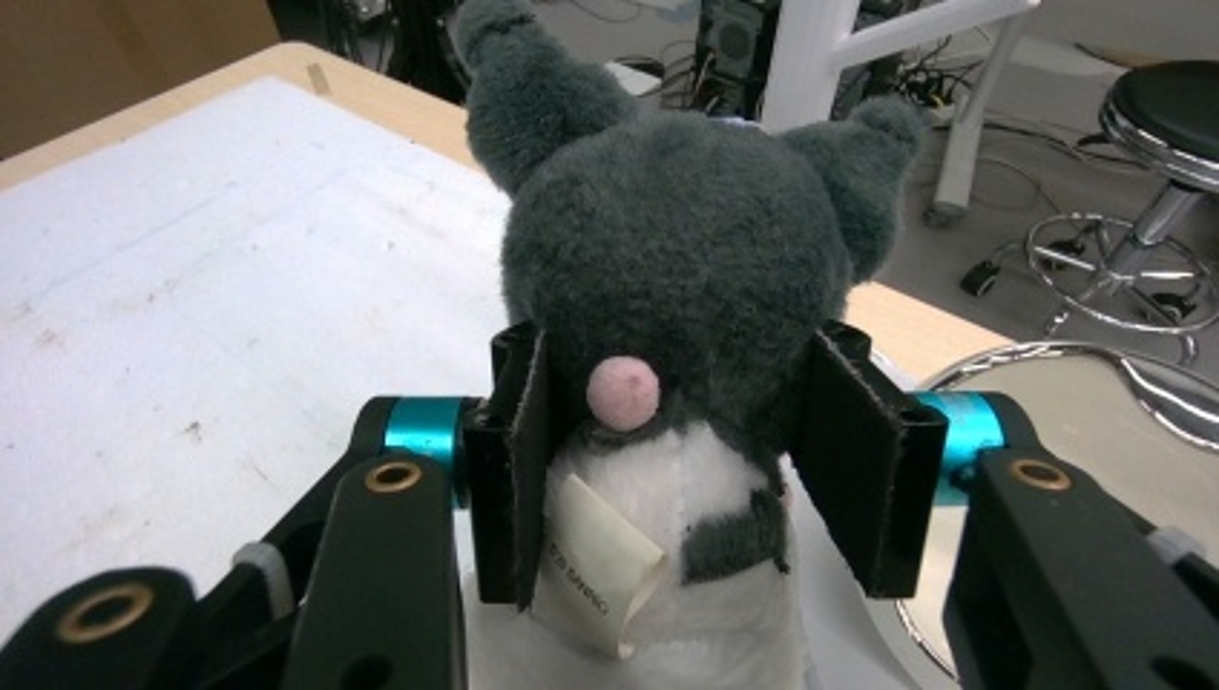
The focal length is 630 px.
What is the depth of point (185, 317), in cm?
36.5
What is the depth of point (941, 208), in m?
1.388
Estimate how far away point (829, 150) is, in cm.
9.8
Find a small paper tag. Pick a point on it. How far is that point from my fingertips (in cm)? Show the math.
Where the fingertips would meet: pixel (658, 380), depth ≈ 11.2 cm
Small paper tag: pixel (599, 567), depth ≈ 8.0 cm
Forward = object depth − fingertip depth = 8.0 − 11.2 = -3.2 cm
Right of the fingertips ≈ -1.0 cm
Down from the fingertips ≈ 2.2 cm
Total distance = √(forward² + right² + down²) = √((-3.2)² + (-1.0)² + 2.2²) = 4.0 cm
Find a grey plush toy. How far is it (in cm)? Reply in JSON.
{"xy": [677, 288], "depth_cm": 8.3}
